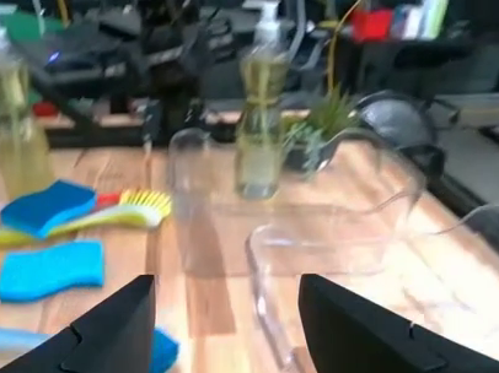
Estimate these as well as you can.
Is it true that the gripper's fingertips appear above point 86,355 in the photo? yes
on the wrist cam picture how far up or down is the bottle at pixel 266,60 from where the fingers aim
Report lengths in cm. 6.9 centimeters up
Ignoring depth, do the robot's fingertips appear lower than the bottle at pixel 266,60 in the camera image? yes
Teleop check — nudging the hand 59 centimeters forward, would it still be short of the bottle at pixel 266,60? no
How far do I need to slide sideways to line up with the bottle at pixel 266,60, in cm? 7.1 centimeters to the right
